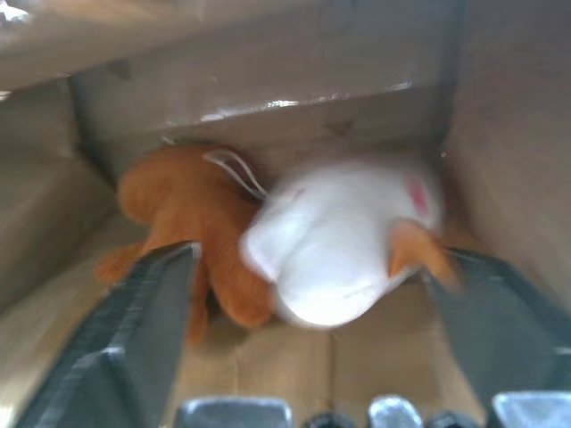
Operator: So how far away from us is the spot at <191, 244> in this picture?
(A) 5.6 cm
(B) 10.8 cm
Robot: B
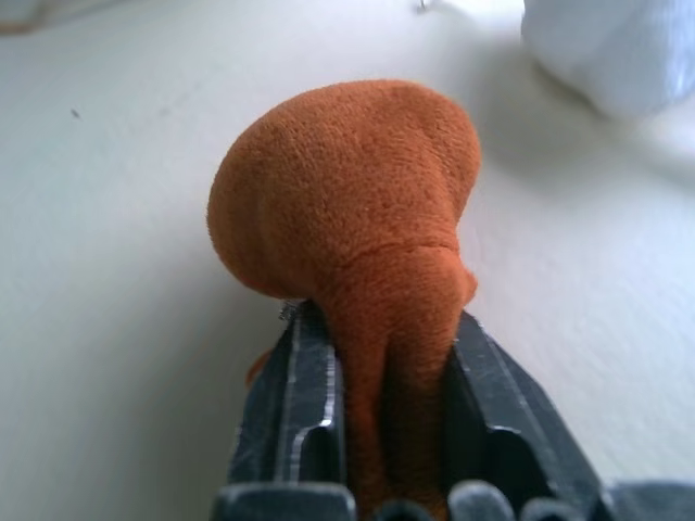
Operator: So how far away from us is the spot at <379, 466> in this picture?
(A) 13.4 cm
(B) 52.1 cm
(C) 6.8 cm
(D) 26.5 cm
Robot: C
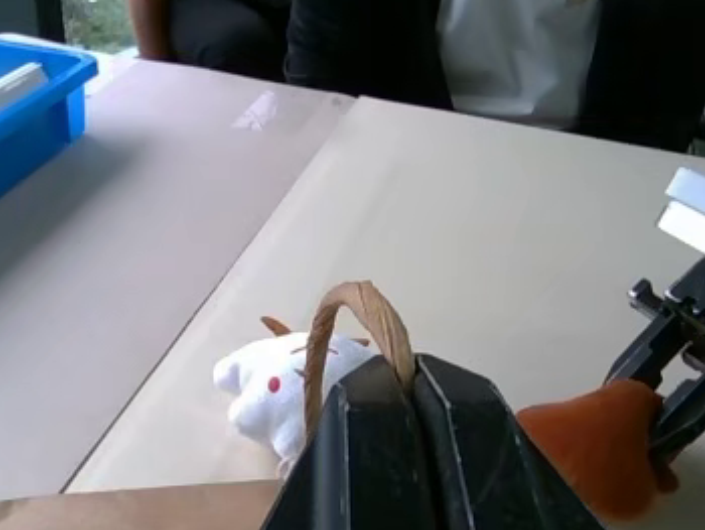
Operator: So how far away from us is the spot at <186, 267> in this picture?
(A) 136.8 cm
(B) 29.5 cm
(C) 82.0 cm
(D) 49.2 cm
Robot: D
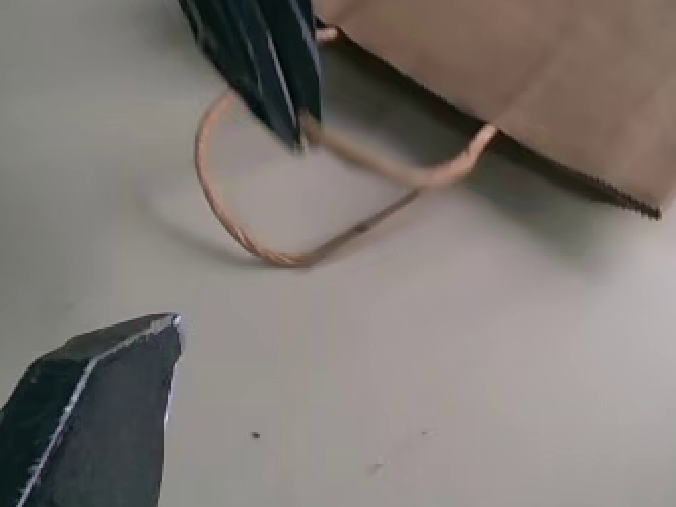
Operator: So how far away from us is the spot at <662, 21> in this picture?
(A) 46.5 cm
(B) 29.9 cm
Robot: B
